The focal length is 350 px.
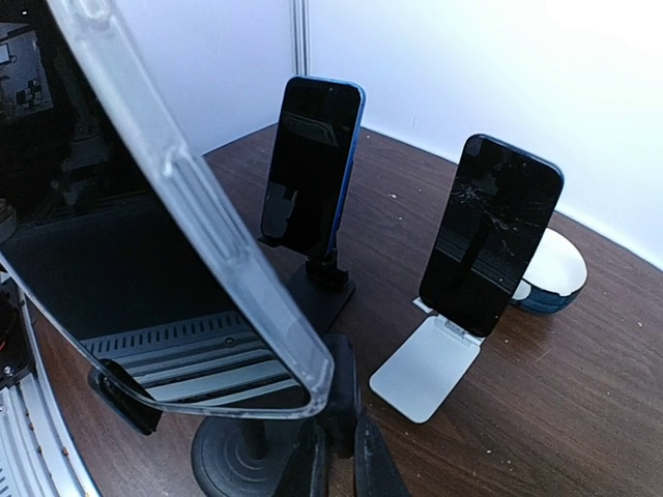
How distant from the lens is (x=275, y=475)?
24.1 centimetres

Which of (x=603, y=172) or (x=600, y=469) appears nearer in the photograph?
(x=600, y=469)

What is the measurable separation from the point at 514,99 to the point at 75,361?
2.422 ft

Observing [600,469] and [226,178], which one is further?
[226,178]

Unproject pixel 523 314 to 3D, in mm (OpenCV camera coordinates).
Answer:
(218, 79, 366)

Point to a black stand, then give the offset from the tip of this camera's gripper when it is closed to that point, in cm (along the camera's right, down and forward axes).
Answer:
(326,292), offset (-1.2, -0.4, 29.3)

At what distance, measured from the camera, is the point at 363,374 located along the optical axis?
1.039 ft

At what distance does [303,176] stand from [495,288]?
6.95 inches

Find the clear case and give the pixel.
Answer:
[202, 212]

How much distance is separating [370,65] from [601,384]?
70.3 centimetres

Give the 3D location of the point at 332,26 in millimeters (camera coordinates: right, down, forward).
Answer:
(-11, -501, 692)

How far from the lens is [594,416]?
26.3 centimetres

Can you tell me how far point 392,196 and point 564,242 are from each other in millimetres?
265

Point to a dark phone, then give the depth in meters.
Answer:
(492, 233), 0.226 meters

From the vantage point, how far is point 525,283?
323 millimetres

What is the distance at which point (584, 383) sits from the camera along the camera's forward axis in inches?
11.55

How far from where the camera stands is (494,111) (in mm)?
551

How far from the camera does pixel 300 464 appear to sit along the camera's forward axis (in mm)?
68

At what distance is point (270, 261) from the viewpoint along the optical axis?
427mm

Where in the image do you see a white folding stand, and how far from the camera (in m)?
(427, 371), 0.312 m

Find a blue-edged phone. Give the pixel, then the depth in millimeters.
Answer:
(311, 166), 284 millimeters

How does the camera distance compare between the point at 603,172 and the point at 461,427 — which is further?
the point at 603,172
